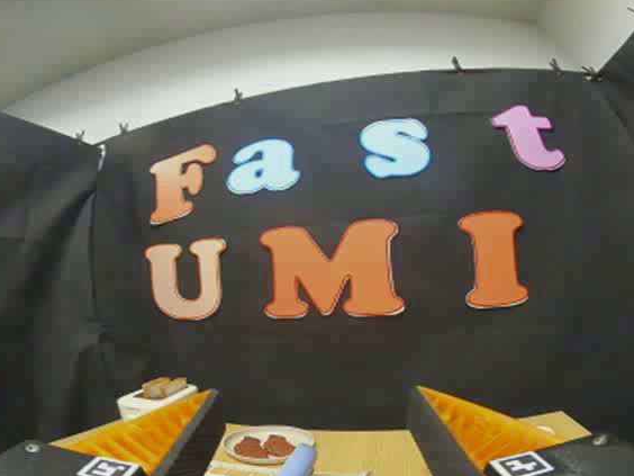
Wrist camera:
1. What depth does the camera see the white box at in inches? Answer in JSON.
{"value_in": 24.0}
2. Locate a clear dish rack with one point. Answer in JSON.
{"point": null}
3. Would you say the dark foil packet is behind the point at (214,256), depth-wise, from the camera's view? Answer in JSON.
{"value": null}
